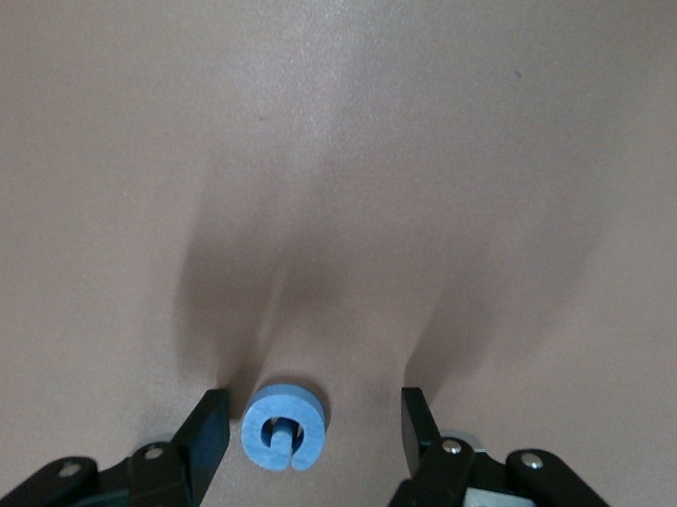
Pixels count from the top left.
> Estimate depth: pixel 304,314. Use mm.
153 millimetres
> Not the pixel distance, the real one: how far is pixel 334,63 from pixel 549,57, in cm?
7.5 centimetres
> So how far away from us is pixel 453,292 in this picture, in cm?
15.3 centimetres
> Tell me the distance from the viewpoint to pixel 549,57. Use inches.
5.6 inches
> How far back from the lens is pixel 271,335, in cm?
15.4 centimetres
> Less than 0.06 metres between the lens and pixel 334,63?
no
